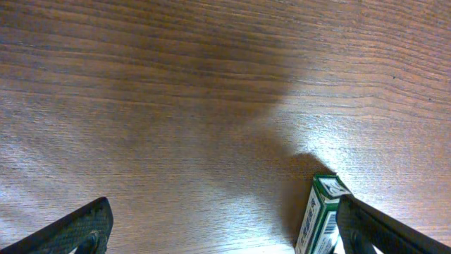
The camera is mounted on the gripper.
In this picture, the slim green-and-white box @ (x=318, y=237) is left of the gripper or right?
right
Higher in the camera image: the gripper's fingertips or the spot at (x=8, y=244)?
the gripper's fingertips
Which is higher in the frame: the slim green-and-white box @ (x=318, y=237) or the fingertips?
the fingertips
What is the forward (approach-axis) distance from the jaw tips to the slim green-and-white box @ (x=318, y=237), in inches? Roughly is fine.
2
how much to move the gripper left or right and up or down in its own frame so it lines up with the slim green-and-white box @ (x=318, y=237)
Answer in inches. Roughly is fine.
3 right, 4 down
